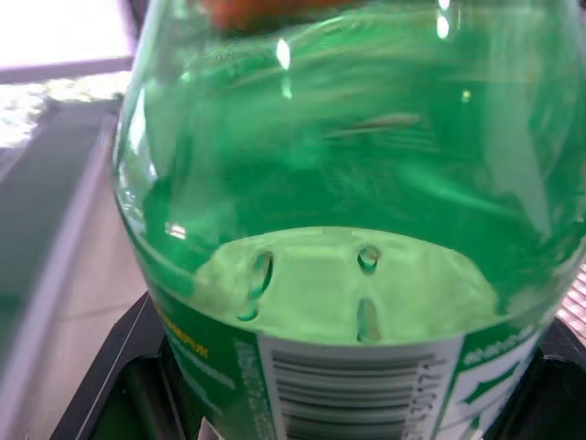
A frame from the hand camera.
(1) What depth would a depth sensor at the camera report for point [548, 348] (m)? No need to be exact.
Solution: 0.06 meters.
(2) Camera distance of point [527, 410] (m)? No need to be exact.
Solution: 0.06 meters.
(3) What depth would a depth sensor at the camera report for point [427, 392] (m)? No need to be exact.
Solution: 0.06 meters.
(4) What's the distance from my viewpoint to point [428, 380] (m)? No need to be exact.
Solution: 0.06 meters.
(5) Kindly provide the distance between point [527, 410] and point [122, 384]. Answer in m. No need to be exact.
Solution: 0.07 meters.
